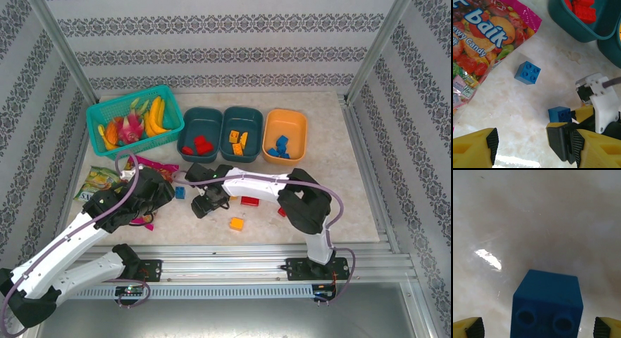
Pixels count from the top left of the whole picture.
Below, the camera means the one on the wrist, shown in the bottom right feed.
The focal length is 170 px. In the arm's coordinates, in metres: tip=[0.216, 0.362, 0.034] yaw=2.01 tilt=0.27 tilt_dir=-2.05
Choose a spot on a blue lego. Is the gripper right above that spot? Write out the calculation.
Blue lego: pixel (547, 315)
Going straight down, the gripper lands at: (539, 325)
Error right in the image: about 0.006 m
Error up in the image: about 0.015 m
Image right, in the arm's axes = (cos(yaw), sin(yaw)) = (cos(2.01), sin(2.01)) = (-0.425, 0.905)
Image up, in the arm's axes = (-sin(yaw), cos(yaw)) = (-0.905, -0.425)
Move = error right * image right + error up * image up = 0.006 * (-0.425, 0.905) + 0.015 * (-0.905, -0.425) = (-0.016, -0.001) m
Goal = tip + move = (0.216, 0.362) + (-0.016, -0.001) = (0.200, 0.361) m
Distance to move = sqrt((-0.016)^2 + (-0.001)^2) = 0.016 m
Lined up (within 0.02 m)? 0.016 < 0.02, so yes
